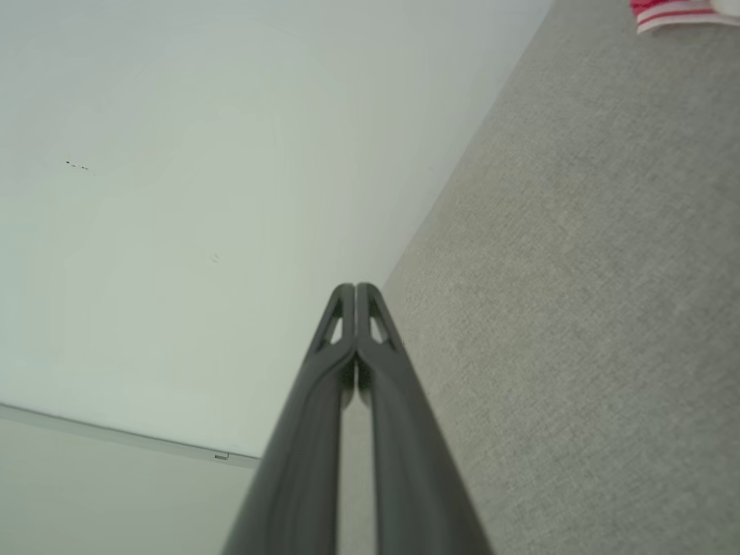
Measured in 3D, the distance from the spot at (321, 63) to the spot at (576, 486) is 21.9 inches.
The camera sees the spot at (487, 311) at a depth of 10.5 inches.
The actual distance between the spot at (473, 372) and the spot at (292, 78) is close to 19.0 inches.
